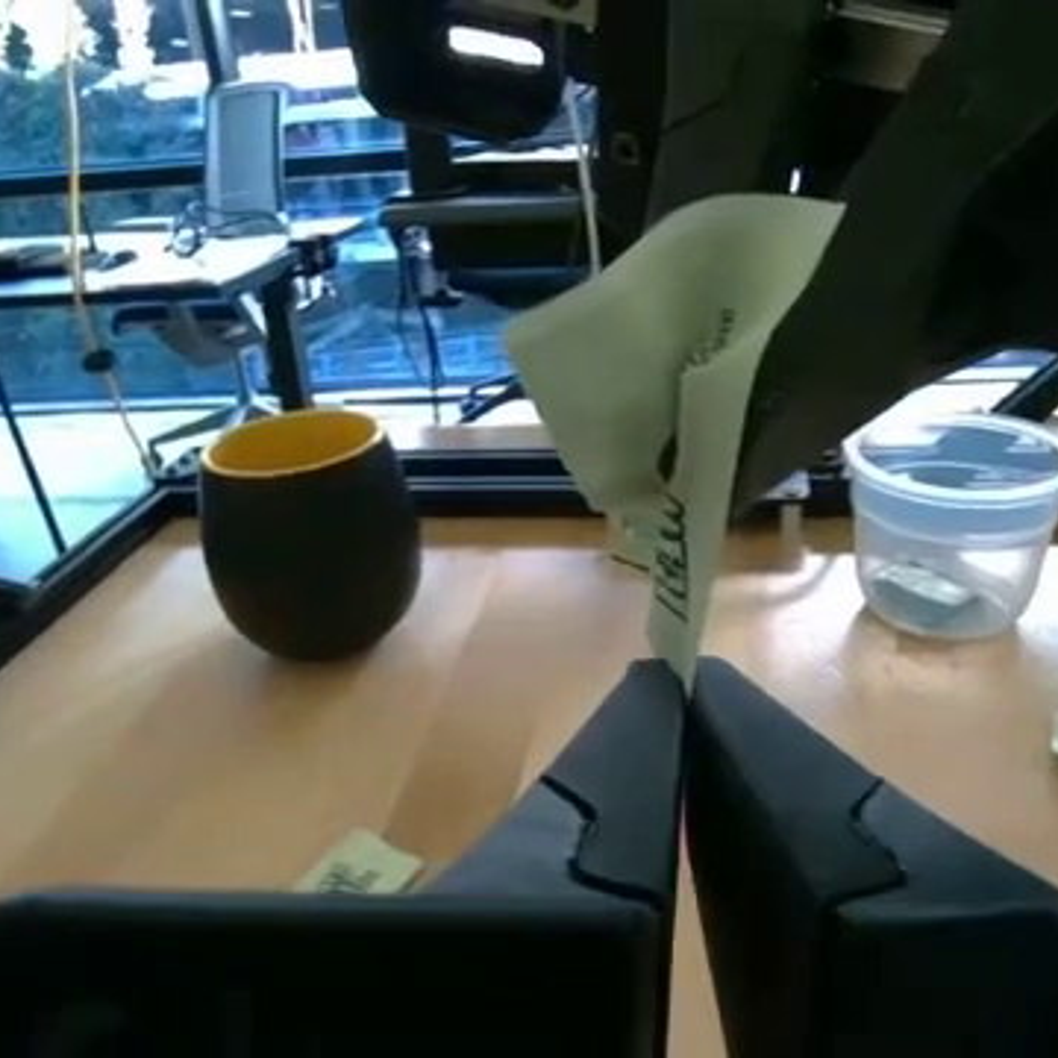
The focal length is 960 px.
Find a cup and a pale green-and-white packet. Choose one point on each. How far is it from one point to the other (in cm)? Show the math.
Cup: pixel (310, 518), depth ≈ 43.1 cm
Pale green-and-white packet: pixel (636, 351), depth ≈ 9.0 cm
Difference across the image ≈ 12.2 cm
Depth difference = 43.1 − 9.0 = 34.1 cm
Straight-line distance = √(difference across the image² + depth difference²) = √(12.2² + 34.1²) = 36.2 cm
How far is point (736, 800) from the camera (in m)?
0.08
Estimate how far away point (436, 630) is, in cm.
49.9
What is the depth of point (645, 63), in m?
0.13
